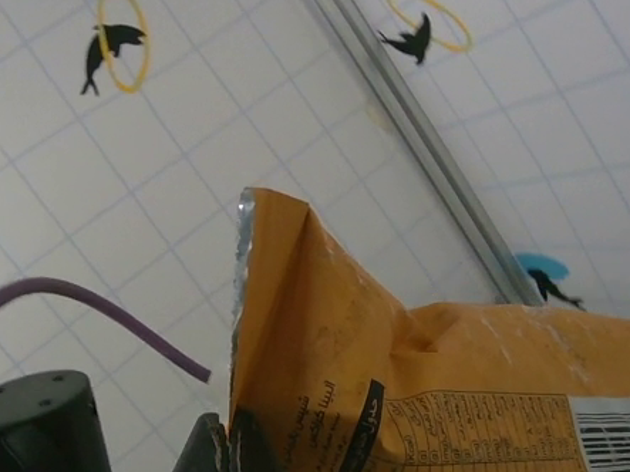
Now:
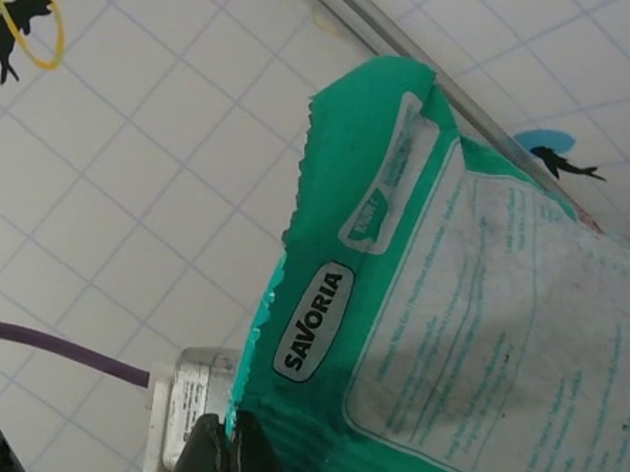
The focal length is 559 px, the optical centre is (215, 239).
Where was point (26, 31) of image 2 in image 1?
[115, 54]
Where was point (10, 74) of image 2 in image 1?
[91, 88]
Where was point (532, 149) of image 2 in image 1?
[529, 270]
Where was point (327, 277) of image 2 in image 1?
moved
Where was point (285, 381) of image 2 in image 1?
moved
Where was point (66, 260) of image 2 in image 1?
[96, 267]
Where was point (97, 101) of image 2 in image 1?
[161, 131]
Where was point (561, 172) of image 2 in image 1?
[549, 295]
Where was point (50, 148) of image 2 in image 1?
[109, 162]
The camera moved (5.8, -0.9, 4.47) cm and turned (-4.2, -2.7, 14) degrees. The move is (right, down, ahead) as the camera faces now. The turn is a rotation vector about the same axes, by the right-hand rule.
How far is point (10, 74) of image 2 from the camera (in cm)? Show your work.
In image 1: (91, 88)
Lens distortion: small
Without the rotation = (91, 88) rotated by (4.2, 2.7, -14) degrees = (78, 77)
Shift in x = 78 - 10 = 68 px
Pixels from centre = 78 - 215 = -137 px
Depth = (focal length * move right - pixels from centre * move ahead) / shift = (559 * 5.8 - (-137) * 4.47) / 68 = (3242.2 - (-612.39)) / 68 = 3854.59 / 68 = 56.7 cm
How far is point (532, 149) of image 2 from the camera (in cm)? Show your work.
In image 1: (529, 270)
Lens distortion: small
Without the rotation = (529, 270) rotated by (4.2, 2.7, -14) degrees = (559, 147)
Shift in x = 559 - 532 = 27 px
Pixels from centre = 559 - 215 = 344 px
Depth = (focal length * move right - pixels from centre * move ahead) / shift = (559 * 5.8 - 344 * 4.47) / 27 = (3242.2 - 1537.68) / 27 = 1704.52 / 27 = 63.1 cm
